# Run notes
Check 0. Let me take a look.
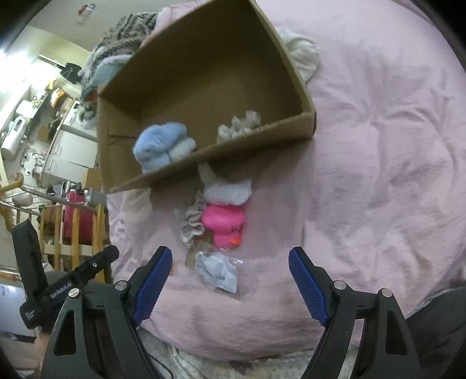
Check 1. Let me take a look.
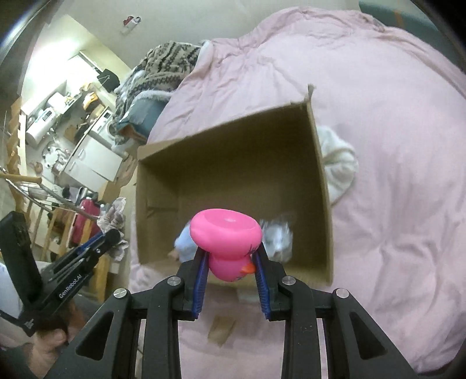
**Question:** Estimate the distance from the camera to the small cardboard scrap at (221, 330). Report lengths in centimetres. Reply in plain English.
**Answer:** From the viewpoint of this photo, the small cardboard scrap at (221, 330) is 21.7 centimeters away.

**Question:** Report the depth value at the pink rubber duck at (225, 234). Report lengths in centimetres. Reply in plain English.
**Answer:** The pink rubber duck at (225, 234) lies at roughly 9.8 centimeters from the camera.

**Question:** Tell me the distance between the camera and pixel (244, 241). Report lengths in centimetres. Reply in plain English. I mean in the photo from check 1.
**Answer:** The range from the camera to pixel (244, 241) is 9.8 centimeters.

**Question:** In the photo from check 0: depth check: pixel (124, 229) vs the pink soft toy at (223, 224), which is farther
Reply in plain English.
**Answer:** Depth comparison of pixel (124, 229) and the pink soft toy at (223, 224): the farther is pixel (124, 229).

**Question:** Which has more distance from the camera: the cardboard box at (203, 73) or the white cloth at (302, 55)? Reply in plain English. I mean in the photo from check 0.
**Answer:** In terms of distance to the camera, between the white cloth at (302, 55) and the cardboard box at (203, 73) the larger belongs to the cardboard box.

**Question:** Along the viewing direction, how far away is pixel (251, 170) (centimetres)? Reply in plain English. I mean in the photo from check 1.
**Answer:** The depth of pixel (251, 170) is 28.7 centimeters.

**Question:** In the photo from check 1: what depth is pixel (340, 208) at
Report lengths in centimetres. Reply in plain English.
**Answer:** From the lens, pixel (340, 208) is about 23.1 centimeters away.

